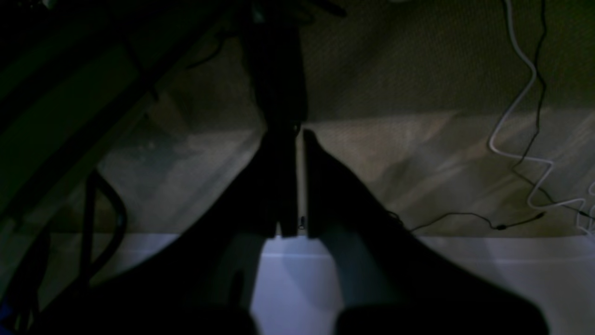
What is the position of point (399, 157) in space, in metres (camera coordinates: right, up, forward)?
(0.320, 0.033, 0.801)

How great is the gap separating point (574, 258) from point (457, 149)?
0.867 m

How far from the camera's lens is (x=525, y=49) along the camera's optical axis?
21.34 inches

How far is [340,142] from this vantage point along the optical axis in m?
0.780

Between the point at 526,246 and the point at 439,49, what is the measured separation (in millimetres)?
1032

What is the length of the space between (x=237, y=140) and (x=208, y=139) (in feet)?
0.311

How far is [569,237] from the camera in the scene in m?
1.041

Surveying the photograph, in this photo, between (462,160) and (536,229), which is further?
(536,229)

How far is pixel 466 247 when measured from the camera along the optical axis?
3.600 feet

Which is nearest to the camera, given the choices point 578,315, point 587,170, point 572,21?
point 572,21

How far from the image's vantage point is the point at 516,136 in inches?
27.63

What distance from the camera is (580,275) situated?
1.021 m

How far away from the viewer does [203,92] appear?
27.57 inches

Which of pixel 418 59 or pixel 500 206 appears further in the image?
pixel 500 206

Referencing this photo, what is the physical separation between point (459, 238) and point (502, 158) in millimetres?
486

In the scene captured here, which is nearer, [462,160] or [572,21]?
[572,21]

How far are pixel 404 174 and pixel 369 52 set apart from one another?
436mm

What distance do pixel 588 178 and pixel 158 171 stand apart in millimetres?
1463

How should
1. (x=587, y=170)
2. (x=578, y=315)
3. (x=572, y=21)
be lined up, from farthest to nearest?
(x=578, y=315) > (x=587, y=170) > (x=572, y=21)

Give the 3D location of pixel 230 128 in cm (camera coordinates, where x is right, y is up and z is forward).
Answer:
(-20.7, 12.0, 78.3)

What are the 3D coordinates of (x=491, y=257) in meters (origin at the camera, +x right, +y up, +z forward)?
(0.818, -0.378, 1.072)

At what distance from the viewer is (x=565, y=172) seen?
0.780m

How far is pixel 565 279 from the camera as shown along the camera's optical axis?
3.336 feet
